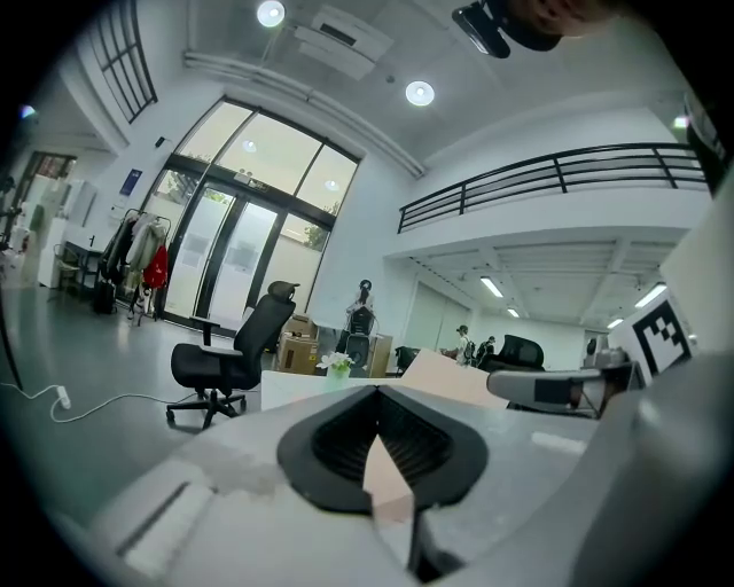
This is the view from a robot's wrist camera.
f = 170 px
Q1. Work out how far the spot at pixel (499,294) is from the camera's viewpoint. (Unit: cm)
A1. 319.9 centimetres

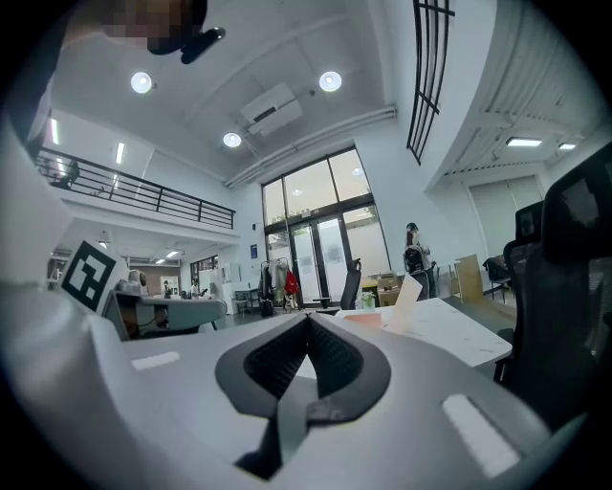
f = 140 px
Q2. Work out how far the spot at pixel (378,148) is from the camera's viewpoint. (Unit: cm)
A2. 310.7 centimetres

